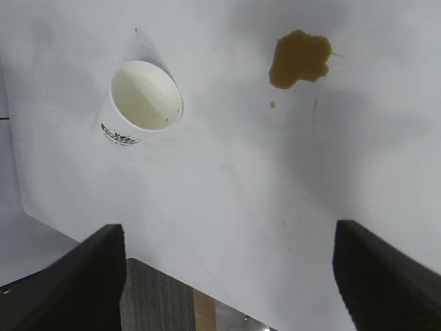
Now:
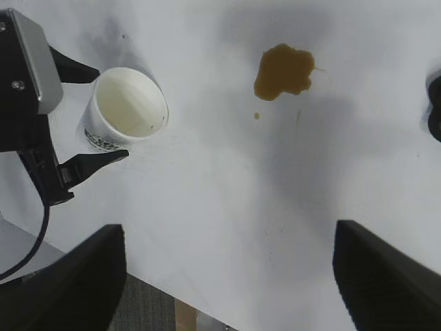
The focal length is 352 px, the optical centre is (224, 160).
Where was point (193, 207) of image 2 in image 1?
[210, 199]
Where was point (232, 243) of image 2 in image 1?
[250, 234]
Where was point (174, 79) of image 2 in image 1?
[188, 71]
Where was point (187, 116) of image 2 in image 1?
[201, 107]
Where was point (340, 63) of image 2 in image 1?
[357, 47]
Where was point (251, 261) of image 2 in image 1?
[270, 251]
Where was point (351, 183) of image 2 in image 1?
[371, 171]
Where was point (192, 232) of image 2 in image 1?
[209, 223]
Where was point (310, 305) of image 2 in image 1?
[330, 296]
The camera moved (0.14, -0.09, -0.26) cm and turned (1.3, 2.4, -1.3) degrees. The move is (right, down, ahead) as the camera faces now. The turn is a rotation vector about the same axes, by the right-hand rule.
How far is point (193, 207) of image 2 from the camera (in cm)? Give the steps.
Match in image 1: (210, 199)
Lens distortion: small
Without the rotation = (210, 199) rotated by (-1.3, -2.4, 1.3) degrees = (194, 207)
Disparity in x = 194 - 193 = 1 px, too small to triangulate
Depth ≈ 40.1 cm
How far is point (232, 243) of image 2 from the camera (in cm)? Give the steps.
Match in image 1: (250, 234)
Lens distortion: small
Without the rotation = (250, 234) rotated by (-1.3, -2.4, 1.3) degrees = (234, 243)
Disparity in x = 234 - 232 = 2 px, too small to triangulate
Depth ≈ 37.8 cm
